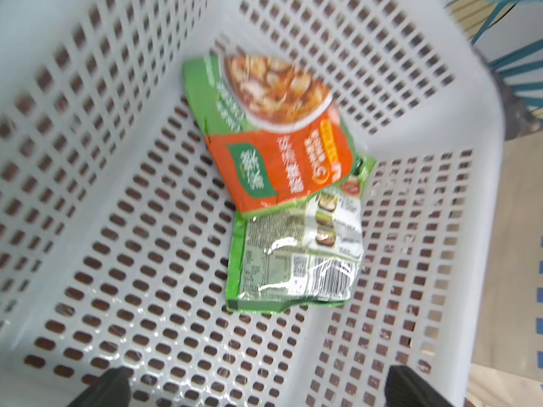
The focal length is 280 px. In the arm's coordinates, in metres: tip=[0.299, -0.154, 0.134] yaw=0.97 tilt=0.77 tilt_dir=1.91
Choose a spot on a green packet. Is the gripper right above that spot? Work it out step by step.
Green packet: pixel (292, 259)
Where the gripper would land: (175, 316)
Error right in the image: about 0.084 m
Error up in the image: about 0.036 m
Image right, in the arm's axes = (cos(yaw), sin(yaw)) = (cos(0.97), sin(0.97)) = (0.565, 0.825)
Image up, in the arm's axes = (-sin(yaw), cos(yaw)) = (-0.825, 0.565)
Move = error right * image right + error up * image up = 0.084 * (0.565, 0.825) + 0.036 * (-0.825, 0.565) = (0.018, 0.090) m
New position = tip + move = (0.299, -0.154) + (0.018, 0.090) = (0.317, -0.064) m
Length of the move = sqrt(0.018^2 + 0.090^2) = 0.092 m
Lined up (within 0.02 m)? 0.092 >= 0.02, so no
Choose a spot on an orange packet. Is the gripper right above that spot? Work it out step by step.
Orange packet: pixel (274, 150)
Where the gripper would land: (175, 316)
Error right in the image: about 0.069 m
Error up in the image: about 0.117 m
Image right, in the arm's axes = (cos(yaw), sin(yaw)) = (cos(0.97), sin(0.97)) = (0.565, 0.825)
Image up, in the arm's axes = (-sin(yaw), cos(yaw)) = (-0.825, 0.565)
Move = error right * image right + error up * image up = 0.069 * (0.565, 0.825) + 0.117 * (-0.825, 0.565) = (-0.058, 0.123) m
New position = tip + move = (0.299, -0.154) + (-0.058, 0.123) = (0.241, -0.031) m
Length of the move = sqrt((-0.058)^2 + 0.123^2) = 0.136 m
Lined up (within 0.02 m)? 0.136 >= 0.02, so no
